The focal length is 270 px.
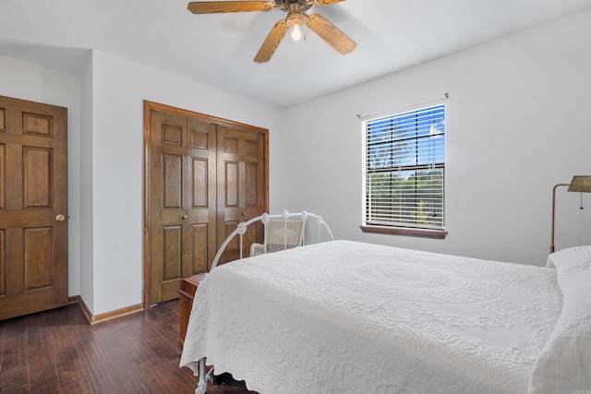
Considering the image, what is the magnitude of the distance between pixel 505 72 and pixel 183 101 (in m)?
3.16

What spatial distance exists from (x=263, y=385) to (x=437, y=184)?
239 centimetres

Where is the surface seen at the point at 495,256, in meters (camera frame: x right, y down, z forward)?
(1.73, 0.52, 2.38)

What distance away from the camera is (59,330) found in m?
2.36

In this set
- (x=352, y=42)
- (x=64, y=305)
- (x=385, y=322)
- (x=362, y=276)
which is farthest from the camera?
(x=64, y=305)

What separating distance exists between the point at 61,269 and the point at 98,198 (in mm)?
994

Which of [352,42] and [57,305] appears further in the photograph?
[57,305]

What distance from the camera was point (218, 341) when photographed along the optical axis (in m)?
1.40

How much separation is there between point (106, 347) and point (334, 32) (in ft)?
9.37

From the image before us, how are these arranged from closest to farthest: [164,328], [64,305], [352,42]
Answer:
[352,42], [164,328], [64,305]

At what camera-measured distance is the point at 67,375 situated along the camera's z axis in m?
1.77

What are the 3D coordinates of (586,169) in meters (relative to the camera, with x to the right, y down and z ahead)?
(2.12, -0.20, 1.99)

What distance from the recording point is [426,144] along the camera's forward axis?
9.23 ft

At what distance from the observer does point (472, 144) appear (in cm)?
248

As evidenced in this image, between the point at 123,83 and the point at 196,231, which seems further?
the point at 196,231

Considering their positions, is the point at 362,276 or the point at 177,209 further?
the point at 177,209

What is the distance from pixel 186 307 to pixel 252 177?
228 cm

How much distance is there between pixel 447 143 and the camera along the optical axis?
263 cm

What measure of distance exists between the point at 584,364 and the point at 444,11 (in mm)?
2237

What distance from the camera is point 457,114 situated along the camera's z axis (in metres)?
2.56

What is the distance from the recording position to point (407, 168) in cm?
294

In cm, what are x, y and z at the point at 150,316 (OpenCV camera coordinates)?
(-139, 116, 264)

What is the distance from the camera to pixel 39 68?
2736mm
